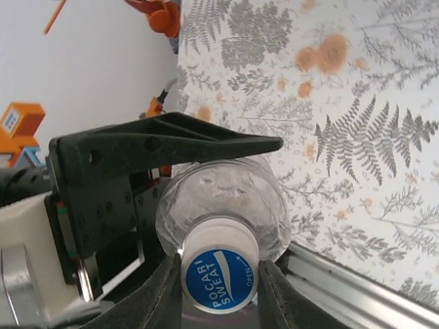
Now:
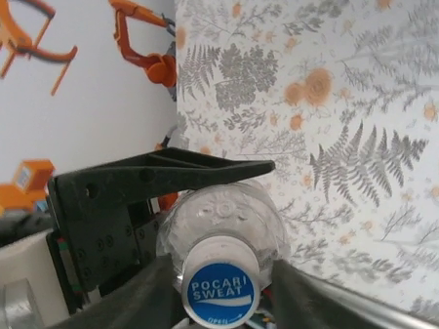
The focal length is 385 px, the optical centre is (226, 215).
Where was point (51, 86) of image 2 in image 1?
[44, 23]
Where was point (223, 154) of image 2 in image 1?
[224, 116]
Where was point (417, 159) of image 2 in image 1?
[427, 141]
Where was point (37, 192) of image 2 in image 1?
[25, 138]
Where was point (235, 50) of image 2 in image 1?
[247, 4]
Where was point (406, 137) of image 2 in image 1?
[419, 117]
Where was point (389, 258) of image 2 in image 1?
[385, 237]
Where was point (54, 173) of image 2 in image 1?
[46, 122]
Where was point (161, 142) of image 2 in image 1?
[158, 95]
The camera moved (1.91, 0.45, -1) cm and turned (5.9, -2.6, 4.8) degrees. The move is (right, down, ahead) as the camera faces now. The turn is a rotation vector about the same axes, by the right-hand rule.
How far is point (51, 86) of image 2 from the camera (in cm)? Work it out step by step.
Match in image 1: (44, 23)
Lens distortion: small
Without the rotation = (44, 23) rotated by (-5.9, 2.6, -4.8) degrees = (59, 87)
Disparity in x = 59 - 51 = 8 px, too small to triangulate
Depth by eye ≈ 69.9 cm
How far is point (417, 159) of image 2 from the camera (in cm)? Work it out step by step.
Match in image 1: (427, 141)
Lens distortion: small
Without the rotation = (427, 141) rotated by (-5.9, 2.6, -4.8) degrees = (441, 163)
Disparity in x = 441 - 417 = 24 px
Pixels from centre = 441 - 226 = 215 px
Depth = (focal length × move right - pixels from centre × move ahead) / disparity = (385 × 1.91 - 215 × (-1)) / 24 = (735.35 - (-215)) / 24 = 950.35 / 24 = 39.6 cm
